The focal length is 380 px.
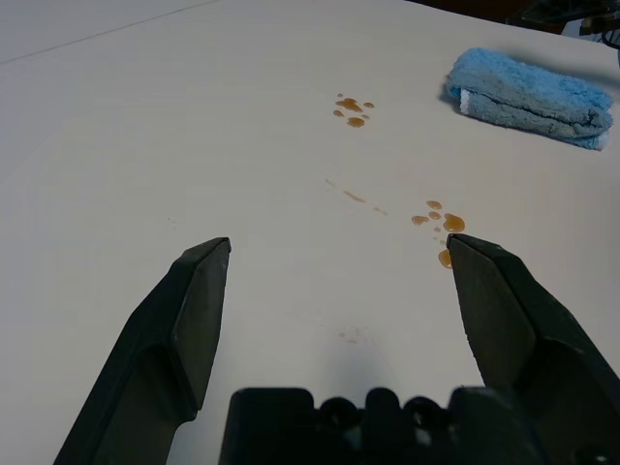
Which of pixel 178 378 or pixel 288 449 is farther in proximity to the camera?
pixel 178 378

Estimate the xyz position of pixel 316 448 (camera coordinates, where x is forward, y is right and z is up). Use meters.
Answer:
(0.059, 0.001, -0.033)

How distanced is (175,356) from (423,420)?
0.050 m

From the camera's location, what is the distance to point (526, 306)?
8.4 cm

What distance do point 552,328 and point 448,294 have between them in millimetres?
145

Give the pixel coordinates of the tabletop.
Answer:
(193, 116)

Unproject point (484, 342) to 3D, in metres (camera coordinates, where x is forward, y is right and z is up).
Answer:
(0.098, 0.045, -0.028)

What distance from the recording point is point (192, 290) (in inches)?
3.66

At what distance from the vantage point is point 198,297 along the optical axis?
96 mm

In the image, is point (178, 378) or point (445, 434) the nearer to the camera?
point (445, 434)

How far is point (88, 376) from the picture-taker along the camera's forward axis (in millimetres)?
165

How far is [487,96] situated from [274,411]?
16.21 inches

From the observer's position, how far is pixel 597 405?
0.067m

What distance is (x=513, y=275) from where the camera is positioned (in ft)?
0.308

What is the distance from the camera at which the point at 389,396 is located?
0.215 ft

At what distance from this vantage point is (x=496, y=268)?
0.097 m

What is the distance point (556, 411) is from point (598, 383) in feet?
0.040
